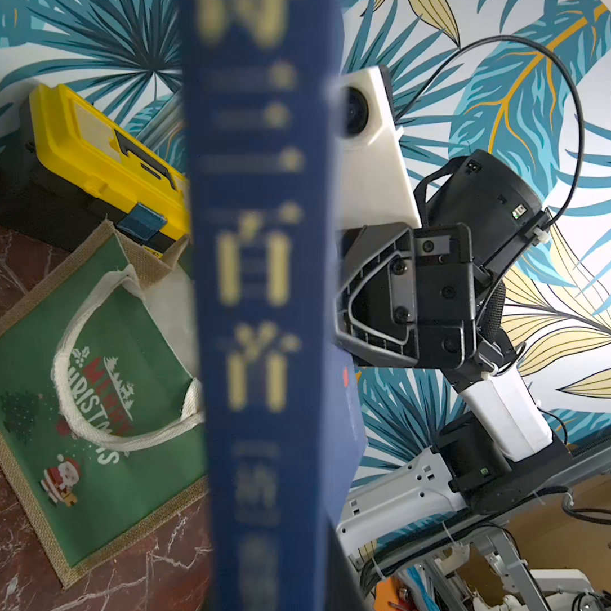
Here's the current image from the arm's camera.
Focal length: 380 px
> Which of the white handle near (143, 440) and the canvas bag near (98, 329) has the smaller distance to the fingertips?
The white handle.
